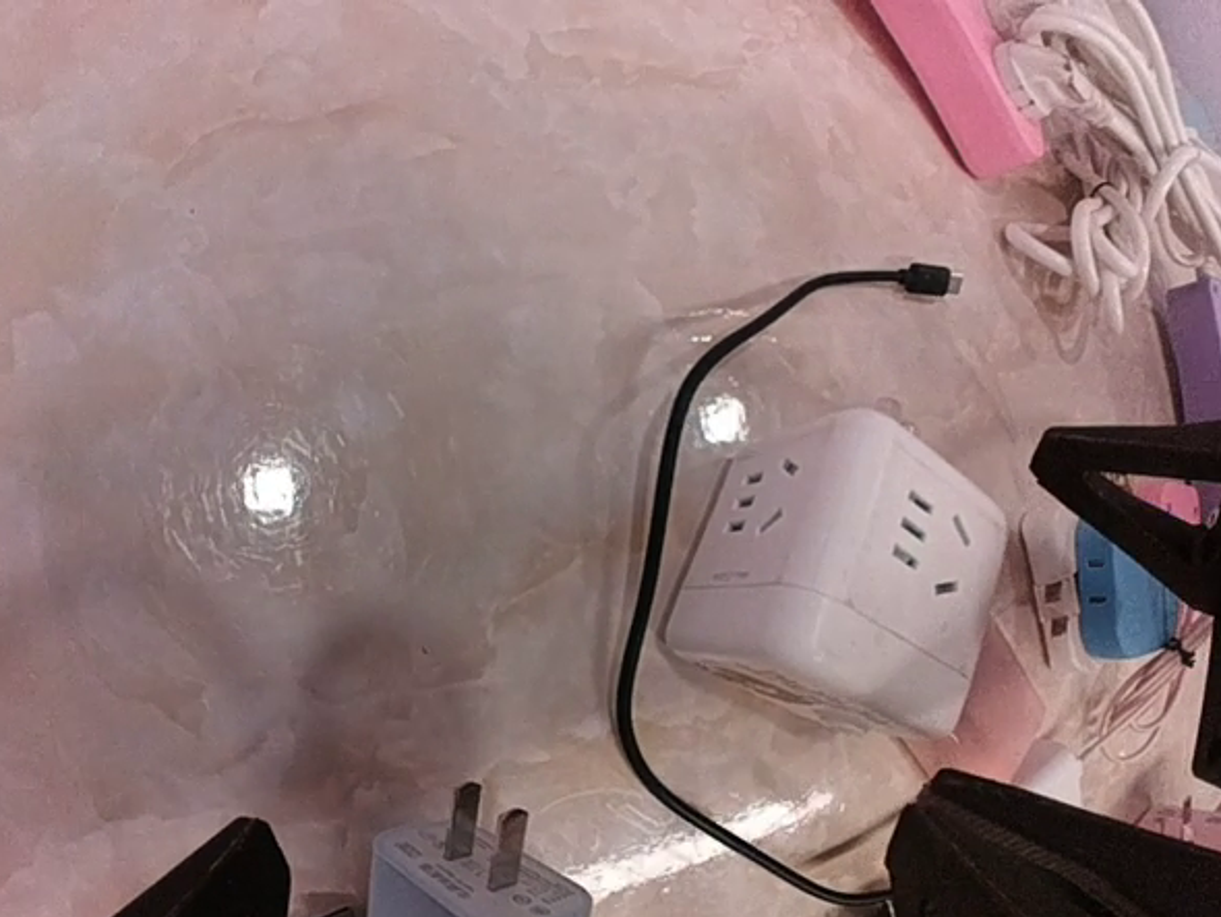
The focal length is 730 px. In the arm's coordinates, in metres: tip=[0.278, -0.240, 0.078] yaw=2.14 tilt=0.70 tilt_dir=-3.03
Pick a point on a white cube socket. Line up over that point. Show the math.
White cube socket: pixel (837, 588)
Spot straight below the gripper: (476, 766)
Gap right in the picture ≈ 0.056 m
Gap up in the picture ≈ 0.039 m
Picture right, in the arm's axes = (cos(yaw), sin(yaw)) = (cos(2.14), sin(2.14)) = (-0.539, 0.842)
Picture up, in the arm's axes = (-sin(yaw), cos(yaw)) = (-0.842, -0.539)
Move = gap right · picture right + gap up · picture up = 0.056 · (-0.539, 0.842) + 0.039 · (-0.842, -0.539) = (-0.063, 0.026) m
New position = tip + move = (0.278, -0.240) + (-0.063, 0.026) = (0.215, -0.214) m
Length of the move = √((-0.063)² + 0.026²) = 0.068 m
Lined up already (within 0.02 m)? 0.068 ≥ 0.02, so no
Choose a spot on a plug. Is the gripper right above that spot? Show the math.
Plug: pixel (470, 915)
Spot straight below the gripper: (476, 766)
Gap right in the picture ≈ -0.012 m
Gap up in the picture ≈ -0.016 m
Picture right, in the arm's axes = (cos(yaw), sin(yaw)) = (cos(2.14), sin(2.14)) = (-0.539, 0.842)
Picture up, in the arm's axes = (-sin(yaw), cos(yaw)) = (-0.842, -0.539)
Move = gap right · picture right + gap up · picture up = -0.012 · (-0.539, 0.842) + (-0.016) · (-0.842, -0.539) = (0.020, -0.001) m
New position = tip + move = (0.278, -0.240) + (0.020, -0.001) = (0.298, -0.241) m
Length of the move = √(0.020² + (-0.001)²) = 0.02002 m
Lined up (within 0.02 m)? 0.02002 ≥ 0.02, so no
